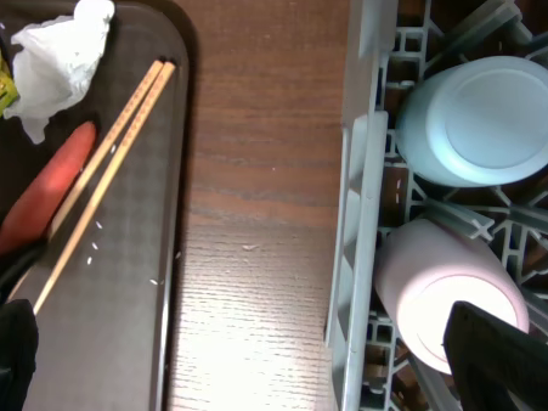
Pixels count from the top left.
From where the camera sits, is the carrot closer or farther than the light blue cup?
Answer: farther
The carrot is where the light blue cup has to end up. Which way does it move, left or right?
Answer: left
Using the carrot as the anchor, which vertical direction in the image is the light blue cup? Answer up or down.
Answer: up
